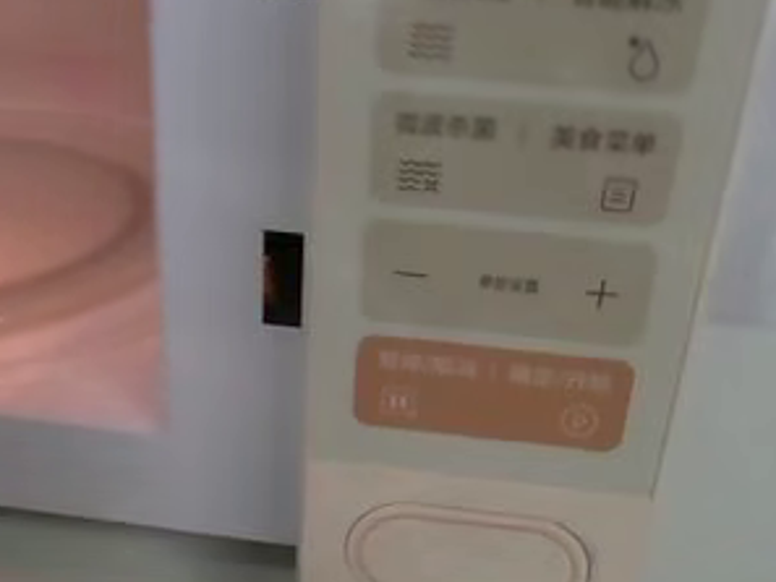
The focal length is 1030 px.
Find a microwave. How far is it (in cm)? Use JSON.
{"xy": [165, 108], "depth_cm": 20.7}
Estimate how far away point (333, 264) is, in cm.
21.4
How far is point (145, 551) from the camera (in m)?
0.30
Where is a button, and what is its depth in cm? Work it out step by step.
Pixel: (463, 557)
Edges: (346, 543), (589, 574)
Size in pixels = √((589 − 346)² + (574 − 543)²) = 245 px
Real size ≈ 5.8 cm
Distance = focal length × real size ÷ size in pixels = 1030 × 5.8 ÷ 245 = 24.4 cm
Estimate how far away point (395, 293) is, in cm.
21.6
